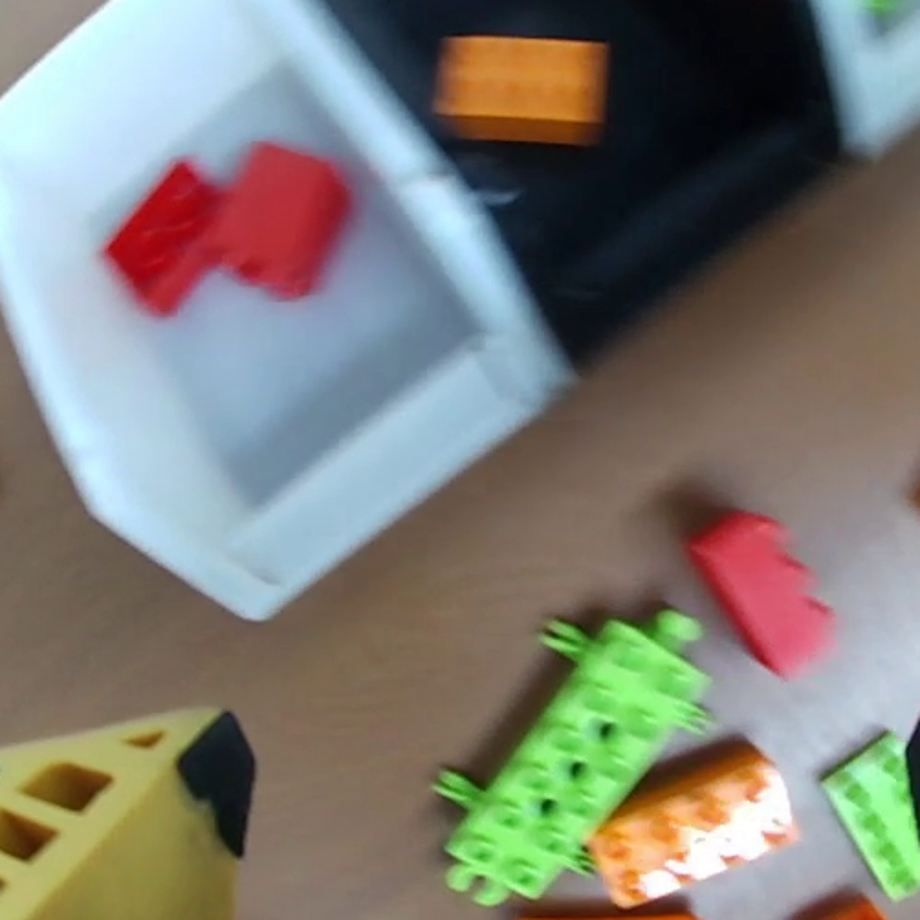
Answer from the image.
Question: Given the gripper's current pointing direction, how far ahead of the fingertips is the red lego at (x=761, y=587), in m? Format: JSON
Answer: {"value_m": 0.105}

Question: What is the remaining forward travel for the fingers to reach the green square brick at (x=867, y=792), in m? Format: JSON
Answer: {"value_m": 0.075}

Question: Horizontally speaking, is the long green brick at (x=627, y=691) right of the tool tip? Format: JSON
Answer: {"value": true}

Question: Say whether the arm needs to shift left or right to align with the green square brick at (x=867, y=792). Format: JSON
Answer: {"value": "right"}

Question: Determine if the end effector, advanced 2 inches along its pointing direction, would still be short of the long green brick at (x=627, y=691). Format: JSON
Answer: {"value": true}

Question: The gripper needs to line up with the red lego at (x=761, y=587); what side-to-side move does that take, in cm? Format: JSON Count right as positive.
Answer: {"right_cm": 5.6}

